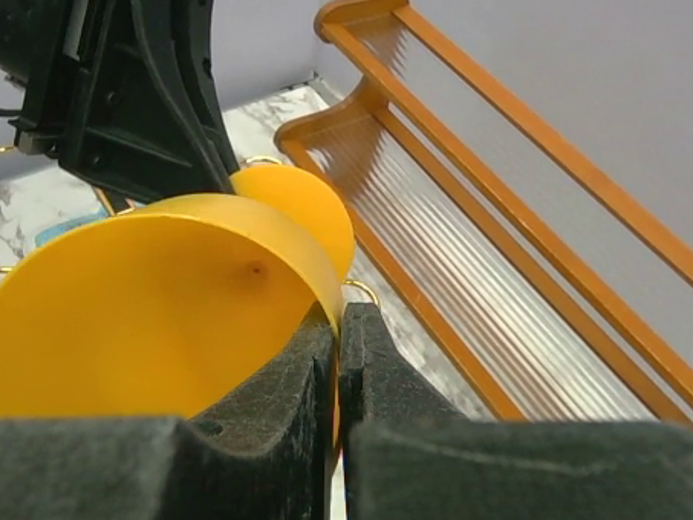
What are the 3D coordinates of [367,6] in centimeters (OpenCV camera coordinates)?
(2.1, -25.0, 58.6)

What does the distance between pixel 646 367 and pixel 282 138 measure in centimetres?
43.0

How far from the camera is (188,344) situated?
17.2cm

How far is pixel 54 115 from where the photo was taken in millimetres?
267

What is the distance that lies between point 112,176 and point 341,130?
1.472ft

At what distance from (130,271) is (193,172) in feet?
0.42

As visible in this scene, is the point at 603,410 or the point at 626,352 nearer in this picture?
the point at 626,352

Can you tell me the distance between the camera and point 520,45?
25.37 inches

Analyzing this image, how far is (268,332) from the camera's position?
0.579ft

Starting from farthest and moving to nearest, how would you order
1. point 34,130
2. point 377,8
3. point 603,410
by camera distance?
1. point 603,410
2. point 377,8
3. point 34,130

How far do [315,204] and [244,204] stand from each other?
13.1cm

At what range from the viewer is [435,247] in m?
0.77

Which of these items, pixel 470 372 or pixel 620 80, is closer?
pixel 470 372

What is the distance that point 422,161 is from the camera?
2.190 ft

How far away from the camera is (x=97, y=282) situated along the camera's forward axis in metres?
0.15

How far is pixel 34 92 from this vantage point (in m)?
0.26

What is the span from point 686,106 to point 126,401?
538 mm

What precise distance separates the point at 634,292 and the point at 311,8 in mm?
639

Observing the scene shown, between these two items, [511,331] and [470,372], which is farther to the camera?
[511,331]

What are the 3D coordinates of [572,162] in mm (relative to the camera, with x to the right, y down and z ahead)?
(189, -81, 492)

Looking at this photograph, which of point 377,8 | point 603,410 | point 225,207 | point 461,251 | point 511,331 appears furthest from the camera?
point 461,251

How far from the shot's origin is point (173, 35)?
0.897ft

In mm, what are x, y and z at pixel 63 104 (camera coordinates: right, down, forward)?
(-125, -69, 268)
